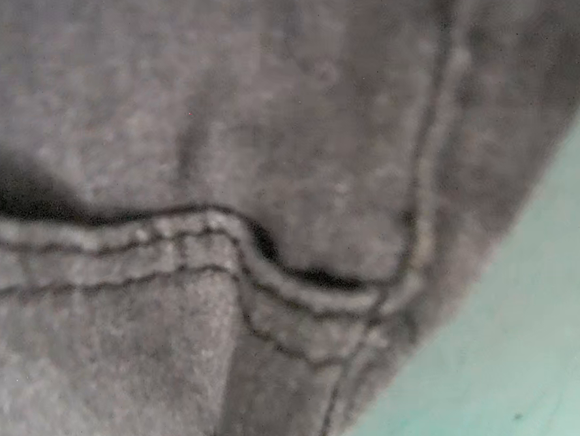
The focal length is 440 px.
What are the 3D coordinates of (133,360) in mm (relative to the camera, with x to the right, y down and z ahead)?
(-26, 22, 69)

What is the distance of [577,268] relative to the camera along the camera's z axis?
0.302 feet

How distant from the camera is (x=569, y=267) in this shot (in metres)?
0.091

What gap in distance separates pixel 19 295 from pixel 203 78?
3.8cm

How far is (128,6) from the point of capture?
45 millimetres

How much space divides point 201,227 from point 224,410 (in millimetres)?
34

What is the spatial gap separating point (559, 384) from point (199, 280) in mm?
94

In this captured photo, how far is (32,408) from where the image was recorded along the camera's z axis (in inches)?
2.65

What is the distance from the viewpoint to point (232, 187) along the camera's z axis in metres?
0.060

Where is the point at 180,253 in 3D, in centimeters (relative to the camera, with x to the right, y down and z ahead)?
(-1.6, 0.5, 6.2)

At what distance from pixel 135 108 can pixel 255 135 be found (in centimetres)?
1.5

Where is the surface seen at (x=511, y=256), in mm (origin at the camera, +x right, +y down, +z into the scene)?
(41, 7, 86)

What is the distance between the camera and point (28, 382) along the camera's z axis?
6.5cm

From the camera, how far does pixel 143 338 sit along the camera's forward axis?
6.8 centimetres

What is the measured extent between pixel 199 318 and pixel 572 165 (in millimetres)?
67

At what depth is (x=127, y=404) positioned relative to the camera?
7.2cm

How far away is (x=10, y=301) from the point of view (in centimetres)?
5.7
